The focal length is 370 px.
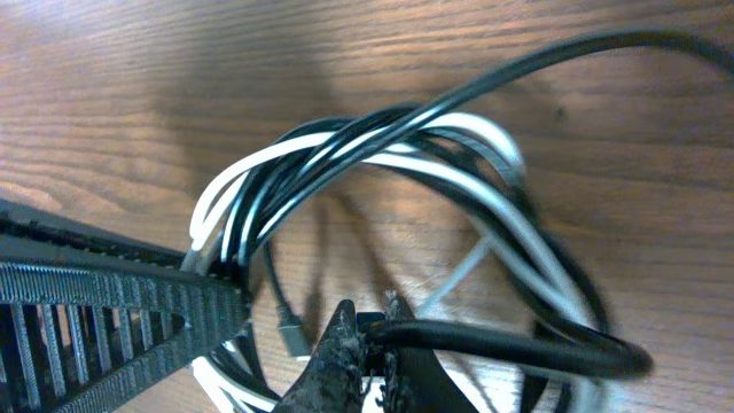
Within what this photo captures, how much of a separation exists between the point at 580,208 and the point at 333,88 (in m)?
0.128

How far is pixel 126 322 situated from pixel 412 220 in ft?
0.373

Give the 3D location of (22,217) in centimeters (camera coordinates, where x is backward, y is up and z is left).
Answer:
(-9.7, -0.3, 9.0)

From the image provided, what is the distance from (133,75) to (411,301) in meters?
0.252

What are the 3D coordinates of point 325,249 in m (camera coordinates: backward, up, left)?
(-0.184, -0.022, 0.019)

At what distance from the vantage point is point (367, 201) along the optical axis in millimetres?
178

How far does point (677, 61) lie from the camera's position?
0.442 ft

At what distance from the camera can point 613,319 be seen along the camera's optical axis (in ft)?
0.435

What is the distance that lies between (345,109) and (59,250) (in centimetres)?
13.5

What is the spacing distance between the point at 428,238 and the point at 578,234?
58 mm

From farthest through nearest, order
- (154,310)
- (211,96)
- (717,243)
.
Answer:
1. (211,96)
2. (717,243)
3. (154,310)

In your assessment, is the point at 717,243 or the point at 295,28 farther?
the point at 295,28

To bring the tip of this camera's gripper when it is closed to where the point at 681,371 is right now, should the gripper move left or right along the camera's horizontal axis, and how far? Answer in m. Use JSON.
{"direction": "right", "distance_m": 0.106}

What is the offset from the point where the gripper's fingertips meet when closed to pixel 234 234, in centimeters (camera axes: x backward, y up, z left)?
(-1.3, 2.6, 3.7)

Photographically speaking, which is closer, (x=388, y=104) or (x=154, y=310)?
(x=154, y=310)

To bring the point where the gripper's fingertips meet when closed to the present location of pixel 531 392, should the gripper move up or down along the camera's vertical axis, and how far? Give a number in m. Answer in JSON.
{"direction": "down", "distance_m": 0.036}

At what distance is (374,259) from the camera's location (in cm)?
17.3

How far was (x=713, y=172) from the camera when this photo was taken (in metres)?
0.127

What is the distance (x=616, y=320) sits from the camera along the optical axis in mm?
132

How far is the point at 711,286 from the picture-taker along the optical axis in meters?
0.123

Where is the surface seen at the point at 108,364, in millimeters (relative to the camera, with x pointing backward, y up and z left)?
(-88, -38, 61)

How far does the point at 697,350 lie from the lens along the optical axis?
0.122m

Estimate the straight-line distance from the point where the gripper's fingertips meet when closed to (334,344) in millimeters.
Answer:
20

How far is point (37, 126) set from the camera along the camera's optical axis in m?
0.310

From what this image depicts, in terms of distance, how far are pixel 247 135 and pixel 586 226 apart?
0.575 feet

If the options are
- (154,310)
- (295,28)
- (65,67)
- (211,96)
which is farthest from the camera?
(65,67)
